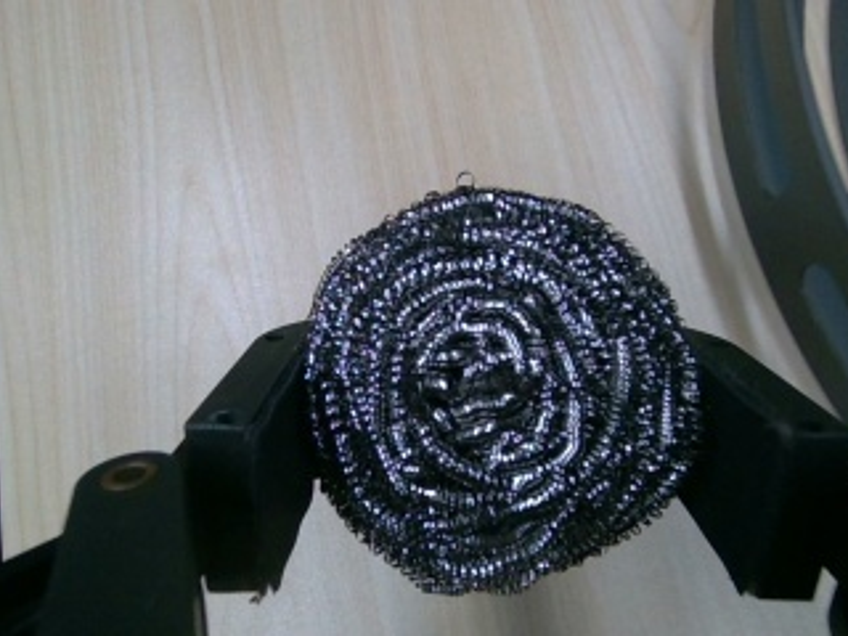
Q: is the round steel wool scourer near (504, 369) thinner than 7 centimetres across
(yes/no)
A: yes
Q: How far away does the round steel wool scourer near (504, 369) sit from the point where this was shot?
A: 6 centimetres
